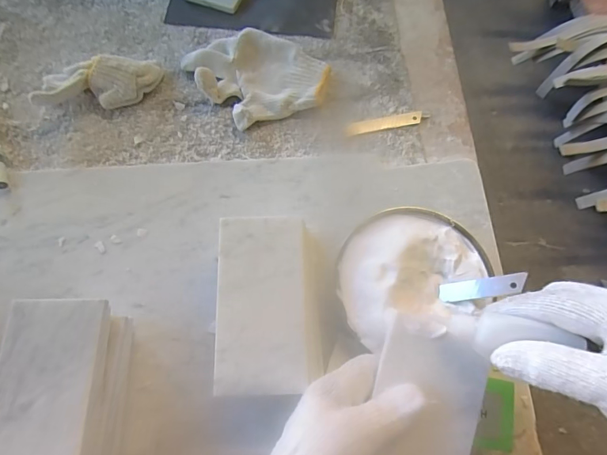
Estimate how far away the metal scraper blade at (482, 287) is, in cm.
35.9
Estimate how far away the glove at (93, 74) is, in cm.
46.6
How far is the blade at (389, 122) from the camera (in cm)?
48.0
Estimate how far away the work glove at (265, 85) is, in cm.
47.9
